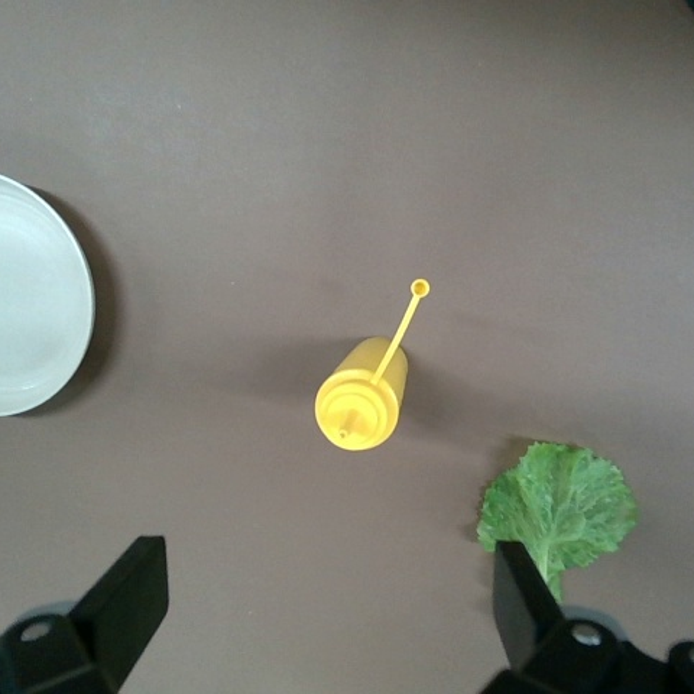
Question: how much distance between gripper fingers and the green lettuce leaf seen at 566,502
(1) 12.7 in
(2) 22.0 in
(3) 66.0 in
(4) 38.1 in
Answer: (1) 12.7 in

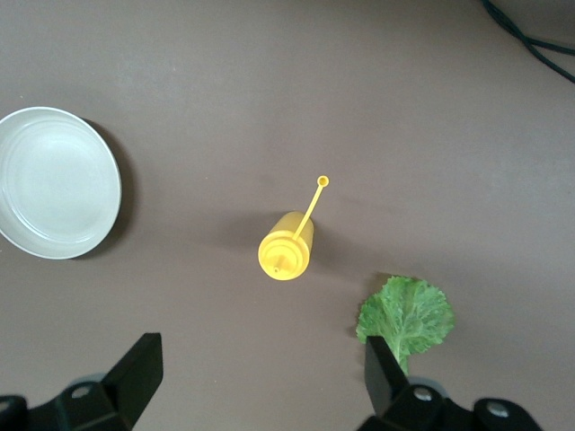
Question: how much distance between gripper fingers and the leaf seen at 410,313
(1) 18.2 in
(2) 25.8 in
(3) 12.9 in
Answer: (3) 12.9 in

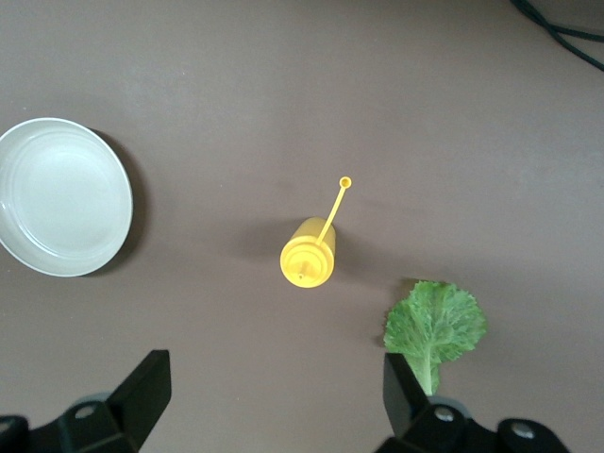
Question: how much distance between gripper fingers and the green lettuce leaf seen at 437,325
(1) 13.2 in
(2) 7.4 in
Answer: (1) 13.2 in

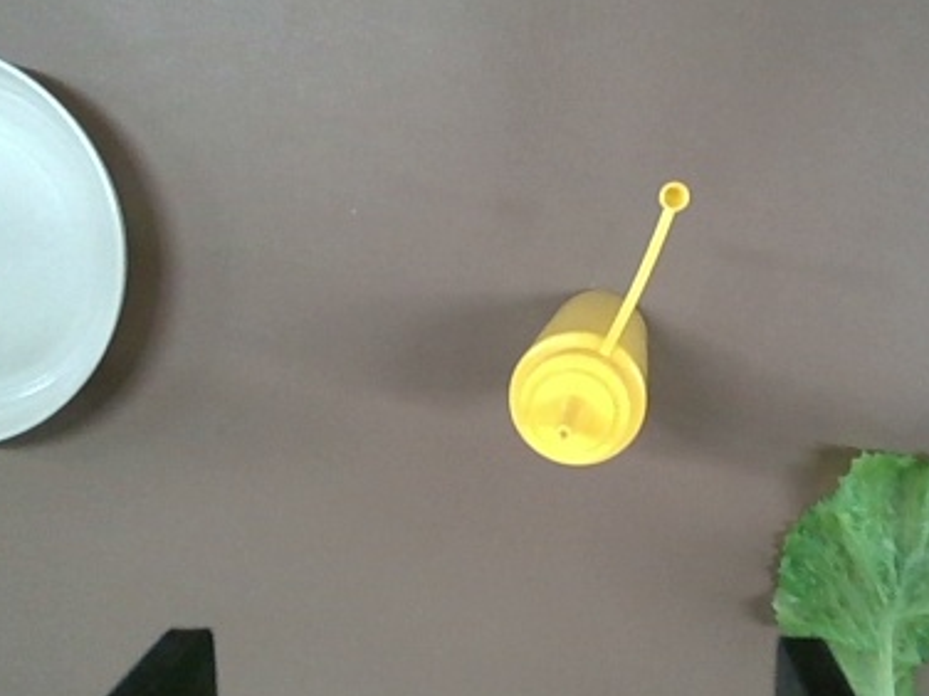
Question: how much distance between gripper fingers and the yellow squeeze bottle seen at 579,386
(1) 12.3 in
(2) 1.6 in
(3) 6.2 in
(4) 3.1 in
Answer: (3) 6.2 in

